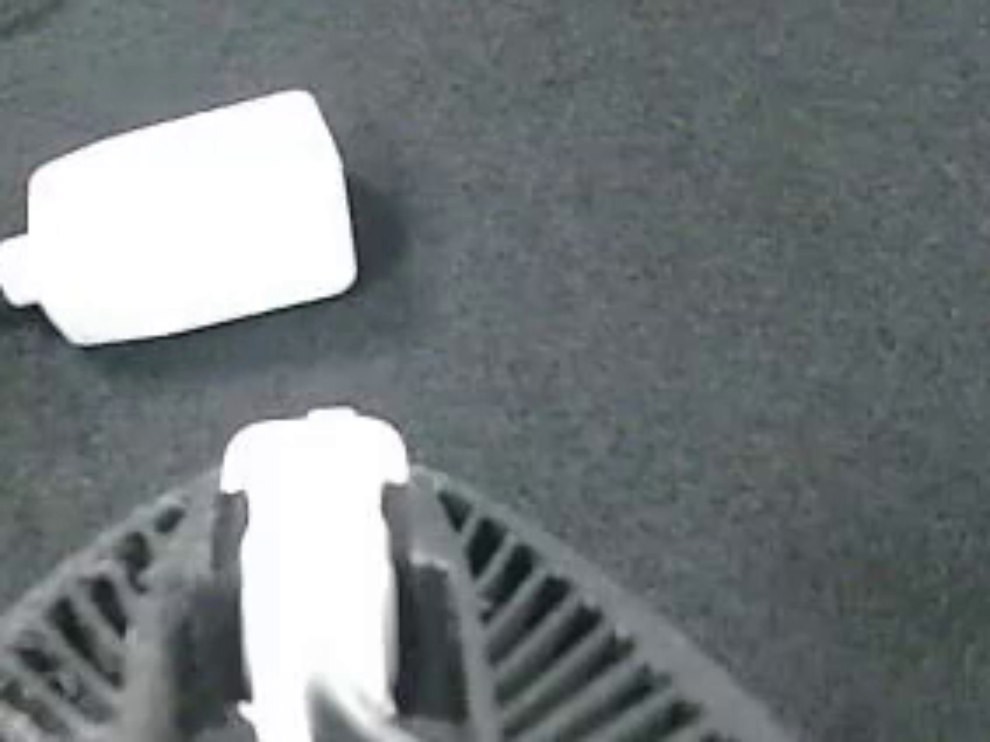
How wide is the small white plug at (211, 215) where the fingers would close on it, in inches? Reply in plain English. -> The true width of the small white plug at (211, 215) is 1.3 inches.
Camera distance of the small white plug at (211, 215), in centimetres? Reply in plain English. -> From the lens, the small white plug at (211, 215) is about 23.6 centimetres away.
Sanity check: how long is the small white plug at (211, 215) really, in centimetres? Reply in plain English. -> The real-world length of the small white plug at (211, 215) comes to approximately 5.7 centimetres.
